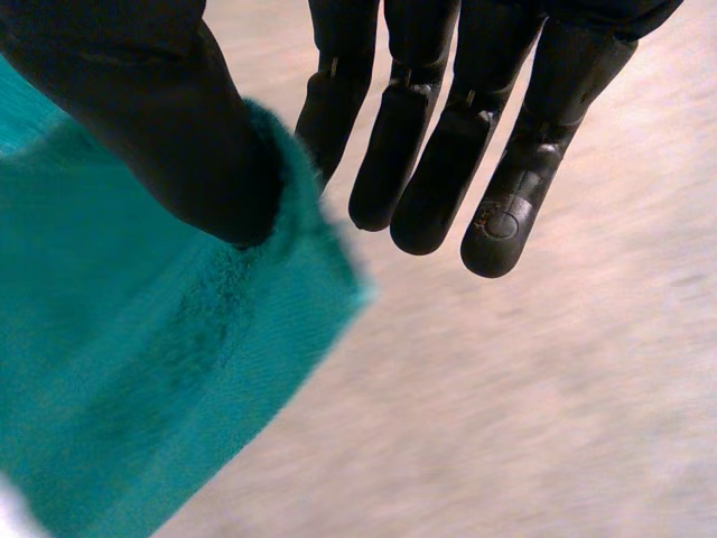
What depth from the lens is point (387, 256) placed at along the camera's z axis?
1.438 ft
